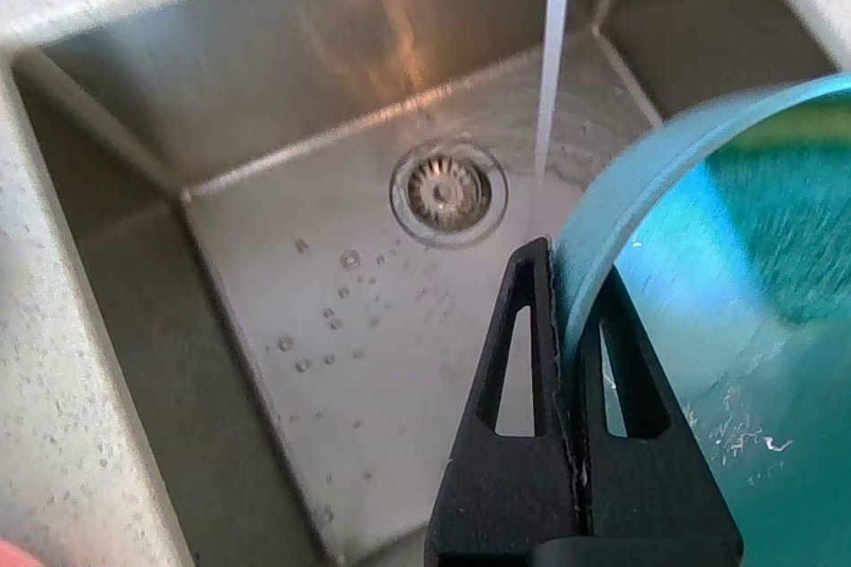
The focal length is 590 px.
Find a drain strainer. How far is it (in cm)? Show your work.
Position in the image: (449, 185)
Edges: (390, 193), (507, 193)
Apparent size = 507 − 390 = 117 px
True size ≈ 12.0 cm
Distance = focal length × true size / apparent size = 590 × 12.0 / 117 = 60.5 cm
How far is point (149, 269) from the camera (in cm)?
41.6
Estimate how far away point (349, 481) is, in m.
0.51
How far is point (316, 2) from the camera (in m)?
0.46
